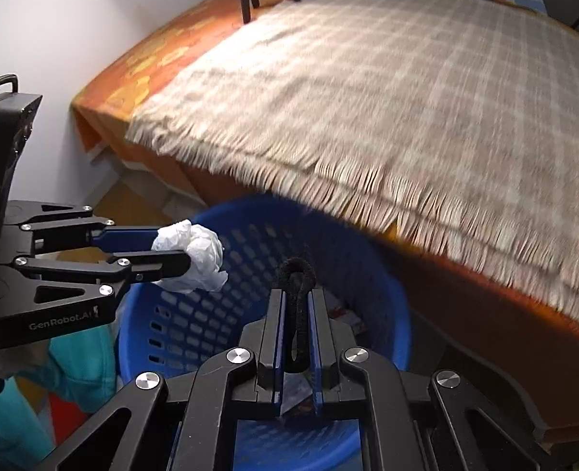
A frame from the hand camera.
> Is the tissue @ (195,255) nearer the camera than the beige checked fringed blanket @ (399,94) is? Yes or no?
Yes
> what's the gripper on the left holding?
it's holding a crumpled white piece of something that looks like tissue.
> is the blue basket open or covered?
it's open at the top.
> So how far away from us is the surface at (299,453) in this picture? Answer in a sentence.
That's 20.3 cm.
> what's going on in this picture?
two black grippers are working over a blue basket with holes in it, next to a surface draped with a beige fringed cloth over an orange one.
